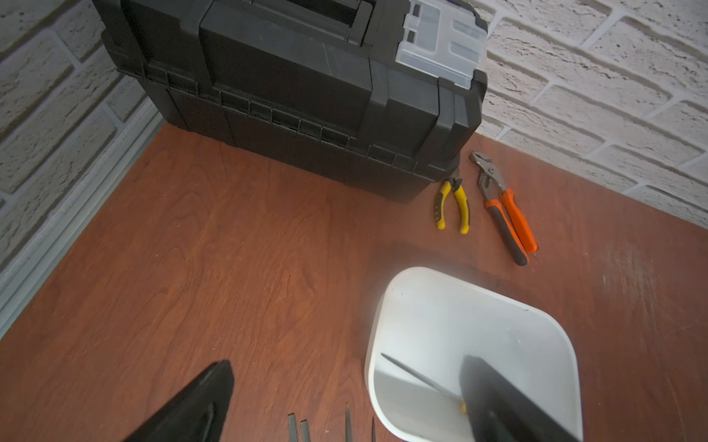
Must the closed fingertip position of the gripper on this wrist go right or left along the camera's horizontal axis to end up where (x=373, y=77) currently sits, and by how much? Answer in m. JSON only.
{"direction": "right", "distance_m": 0.024}

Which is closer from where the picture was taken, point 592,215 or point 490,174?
point 490,174

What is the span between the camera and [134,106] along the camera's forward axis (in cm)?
40.8

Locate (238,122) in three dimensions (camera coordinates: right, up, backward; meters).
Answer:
(-0.141, 0.127, -0.321)

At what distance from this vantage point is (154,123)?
1.299ft

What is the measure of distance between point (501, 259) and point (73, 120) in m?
0.65

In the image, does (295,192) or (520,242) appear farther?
(520,242)

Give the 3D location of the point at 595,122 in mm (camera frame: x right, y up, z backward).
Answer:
(446, 178, -447)

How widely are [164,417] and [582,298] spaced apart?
56.1cm

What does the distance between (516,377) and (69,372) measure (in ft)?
1.73

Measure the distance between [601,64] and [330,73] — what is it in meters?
0.44

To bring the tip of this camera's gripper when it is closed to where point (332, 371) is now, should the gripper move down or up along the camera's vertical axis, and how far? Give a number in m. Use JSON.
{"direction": "down", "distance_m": 0.114}

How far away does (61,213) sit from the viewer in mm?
340

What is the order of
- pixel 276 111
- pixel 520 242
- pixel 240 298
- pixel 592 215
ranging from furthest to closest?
pixel 592 215 → pixel 520 242 → pixel 240 298 → pixel 276 111

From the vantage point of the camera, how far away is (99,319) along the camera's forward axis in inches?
11.02

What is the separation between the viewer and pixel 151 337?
282 mm

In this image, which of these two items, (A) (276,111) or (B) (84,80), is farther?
(B) (84,80)

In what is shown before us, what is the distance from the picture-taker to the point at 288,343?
30.6cm

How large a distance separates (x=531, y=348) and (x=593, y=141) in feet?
1.34

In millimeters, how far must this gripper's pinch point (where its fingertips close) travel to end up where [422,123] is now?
239

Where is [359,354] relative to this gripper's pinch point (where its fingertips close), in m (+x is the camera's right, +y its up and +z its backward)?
(0.014, -0.101, -0.221)

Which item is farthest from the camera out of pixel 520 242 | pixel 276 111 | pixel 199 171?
pixel 520 242

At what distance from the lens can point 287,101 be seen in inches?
10.87

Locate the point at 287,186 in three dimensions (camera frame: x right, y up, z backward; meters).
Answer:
(-0.093, 0.058, -0.379)

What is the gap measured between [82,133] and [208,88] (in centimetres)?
22.5

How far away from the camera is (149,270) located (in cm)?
30.6

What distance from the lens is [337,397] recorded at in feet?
0.97
